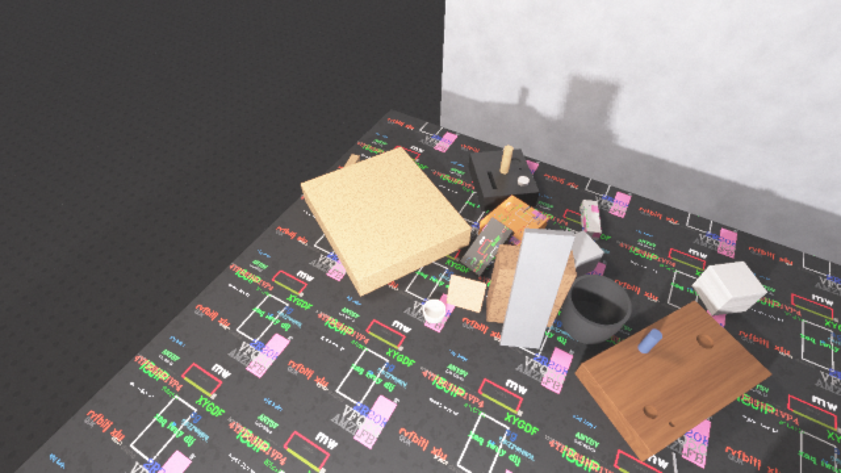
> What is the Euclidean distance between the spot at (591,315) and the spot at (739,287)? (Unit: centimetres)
approx. 20 centimetres
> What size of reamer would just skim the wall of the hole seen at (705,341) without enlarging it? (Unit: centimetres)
approx. 2 centimetres
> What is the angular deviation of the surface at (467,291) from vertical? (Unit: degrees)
approx. 20°
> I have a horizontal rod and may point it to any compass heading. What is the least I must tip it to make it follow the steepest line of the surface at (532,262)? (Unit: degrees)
approx. 78°
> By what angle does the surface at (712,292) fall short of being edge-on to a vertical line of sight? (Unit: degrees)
approx. 0°
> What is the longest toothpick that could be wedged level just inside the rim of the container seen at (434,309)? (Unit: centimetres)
approx. 3 centimetres
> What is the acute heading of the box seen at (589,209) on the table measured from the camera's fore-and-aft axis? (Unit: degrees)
approx. 9°
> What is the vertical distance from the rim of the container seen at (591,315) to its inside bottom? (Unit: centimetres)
approx. 6 centimetres
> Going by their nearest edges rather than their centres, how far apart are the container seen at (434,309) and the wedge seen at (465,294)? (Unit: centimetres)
approx. 1 centimetre
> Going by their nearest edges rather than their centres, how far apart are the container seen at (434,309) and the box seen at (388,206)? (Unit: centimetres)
approx. 7 centimetres
